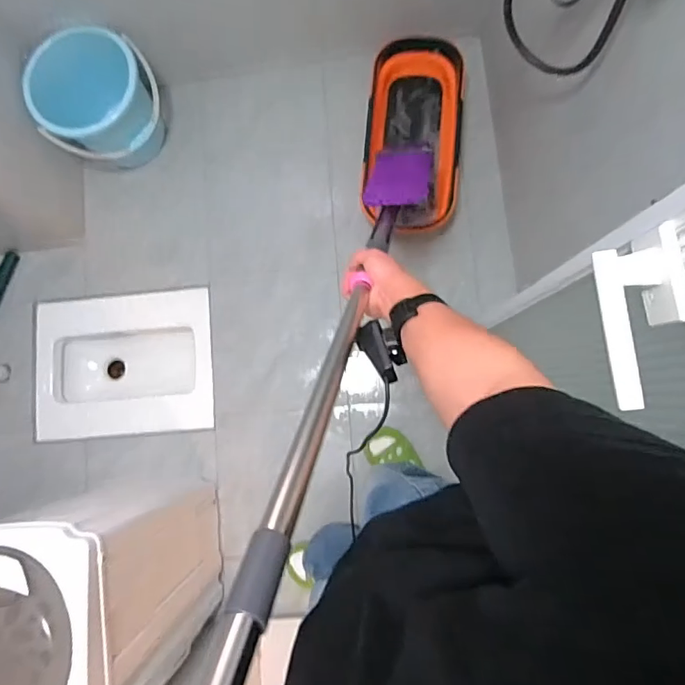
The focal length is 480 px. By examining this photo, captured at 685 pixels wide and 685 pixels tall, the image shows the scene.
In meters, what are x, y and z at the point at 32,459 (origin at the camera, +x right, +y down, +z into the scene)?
(-0.899, 0.337, 1.395)

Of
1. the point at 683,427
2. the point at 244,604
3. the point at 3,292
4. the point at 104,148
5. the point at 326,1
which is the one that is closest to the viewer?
the point at 244,604

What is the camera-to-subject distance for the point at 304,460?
39.7 cm

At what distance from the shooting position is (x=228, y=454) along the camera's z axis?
1.40 m

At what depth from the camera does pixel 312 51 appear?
1.22m

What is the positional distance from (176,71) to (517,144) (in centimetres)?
93.2

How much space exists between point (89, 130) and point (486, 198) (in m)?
1.09

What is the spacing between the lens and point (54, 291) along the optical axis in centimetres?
149.3

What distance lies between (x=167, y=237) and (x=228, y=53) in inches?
21.58

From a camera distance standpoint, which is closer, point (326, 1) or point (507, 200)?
point (326, 1)

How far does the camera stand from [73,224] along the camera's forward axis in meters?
1.46

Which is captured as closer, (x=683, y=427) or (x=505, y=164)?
(x=683, y=427)

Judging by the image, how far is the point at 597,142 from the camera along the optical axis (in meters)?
0.86

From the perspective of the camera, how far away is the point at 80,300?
4.961 ft

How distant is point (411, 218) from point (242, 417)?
28.98 inches

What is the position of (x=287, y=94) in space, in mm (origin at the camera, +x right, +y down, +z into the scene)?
(-152, -678, 1290)

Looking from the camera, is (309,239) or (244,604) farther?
(309,239)

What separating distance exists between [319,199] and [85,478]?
102.8cm

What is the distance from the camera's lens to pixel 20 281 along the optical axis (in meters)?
1.45

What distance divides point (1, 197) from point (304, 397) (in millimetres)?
1053

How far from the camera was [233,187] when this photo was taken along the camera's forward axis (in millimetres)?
1404

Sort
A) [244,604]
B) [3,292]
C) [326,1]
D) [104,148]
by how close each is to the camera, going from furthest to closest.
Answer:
1. [3,292]
2. [104,148]
3. [326,1]
4. [244,604]

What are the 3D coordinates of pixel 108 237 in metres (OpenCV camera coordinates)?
(-0.734, -0.331, 1.482)
